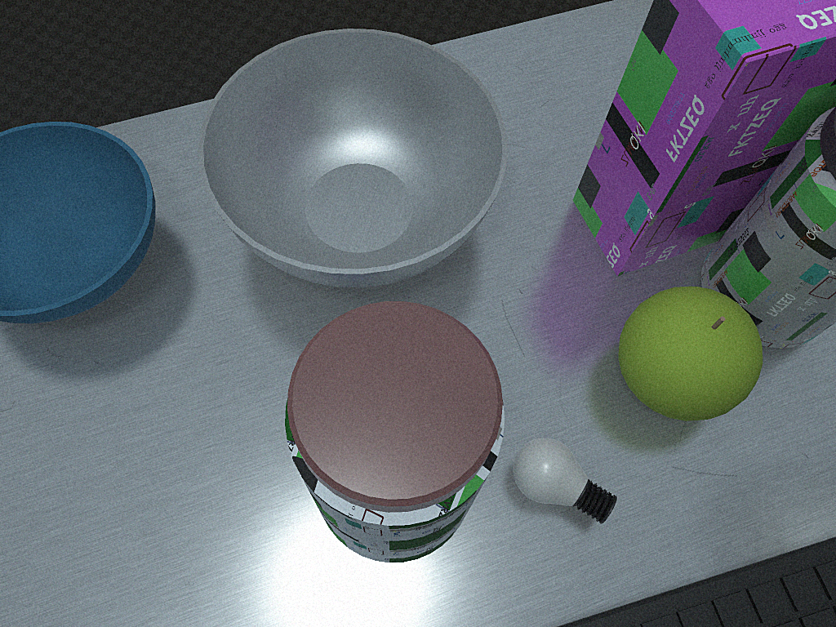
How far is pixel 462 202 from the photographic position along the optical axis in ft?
1.389

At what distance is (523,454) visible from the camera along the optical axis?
13.98 inches

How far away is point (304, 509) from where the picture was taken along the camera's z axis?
14.36 inches

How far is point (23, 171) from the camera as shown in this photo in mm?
424

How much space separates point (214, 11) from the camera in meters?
1.707

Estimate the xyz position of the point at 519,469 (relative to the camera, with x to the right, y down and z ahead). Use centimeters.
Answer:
(5.2, 8.0, 35.3)

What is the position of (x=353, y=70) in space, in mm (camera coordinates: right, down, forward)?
(-41, -155, 441)

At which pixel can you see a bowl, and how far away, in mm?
[353,156], 460 mm

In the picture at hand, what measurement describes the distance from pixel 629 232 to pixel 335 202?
18.3 centimetres

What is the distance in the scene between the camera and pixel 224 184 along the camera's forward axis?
398 millimetres

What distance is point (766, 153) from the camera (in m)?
0.356

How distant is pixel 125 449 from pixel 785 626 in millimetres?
347

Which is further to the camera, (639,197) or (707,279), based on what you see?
(707,279)

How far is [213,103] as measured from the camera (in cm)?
39.3

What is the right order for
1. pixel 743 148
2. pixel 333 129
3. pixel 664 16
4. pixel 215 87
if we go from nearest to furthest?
pixel 664 16 < pixel 743 148 < pixel 333 129 < pixel 215 87

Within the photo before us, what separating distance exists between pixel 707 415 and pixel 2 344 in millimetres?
393

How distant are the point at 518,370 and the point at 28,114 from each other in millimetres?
1551

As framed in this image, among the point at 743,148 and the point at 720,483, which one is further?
the point at 720,483
